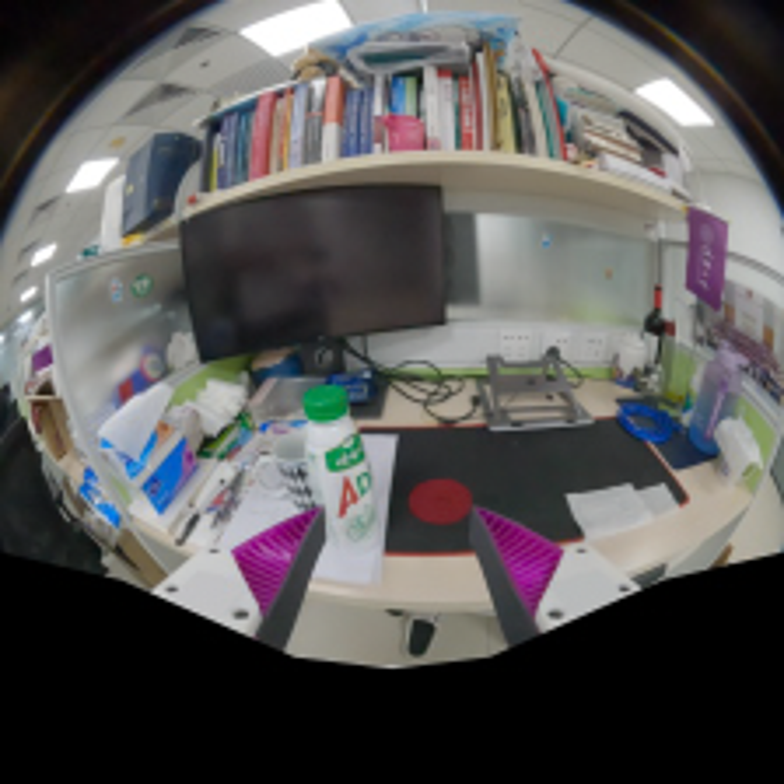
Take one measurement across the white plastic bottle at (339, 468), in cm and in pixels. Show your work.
Real span ≈ 5.7 cm
Edges: (314, 474), (365, 464)
Span in pixels = √((365 - 314)² + (474 - 464)²) = 52 px
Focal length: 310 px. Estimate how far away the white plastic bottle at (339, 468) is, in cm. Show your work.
Distance = focal length × real span / span in pixels = 310 × 5.7 / 52 = 34.0 cm
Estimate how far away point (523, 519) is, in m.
0.399
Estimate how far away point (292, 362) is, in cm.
74.8
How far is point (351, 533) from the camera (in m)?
0.351
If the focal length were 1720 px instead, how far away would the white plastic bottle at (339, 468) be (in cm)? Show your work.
Distance = focal length × real span / span in pixels = 1720 × 5.7 / 52 = 188.5 cm
